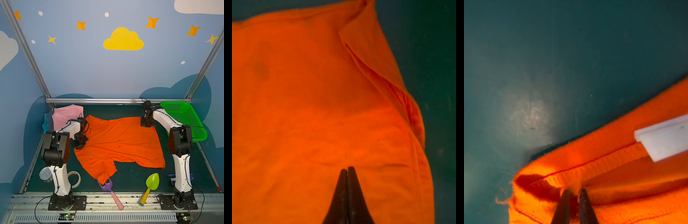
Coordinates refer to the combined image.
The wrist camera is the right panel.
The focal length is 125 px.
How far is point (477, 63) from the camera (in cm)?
6.9
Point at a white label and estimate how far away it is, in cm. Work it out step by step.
Pixel: (670, 136)
Endpoints: (665, 121), (677, 154)
Apparent span = √((677 − 665)² + (154 − 121)²) = 35 px
True span ≈ 2.0 cm
Depth = focal length × true span / apparent span = 125 × 2.0 / 35 = 7.1 cm
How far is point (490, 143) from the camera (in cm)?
9.2
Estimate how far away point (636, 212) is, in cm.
8.5
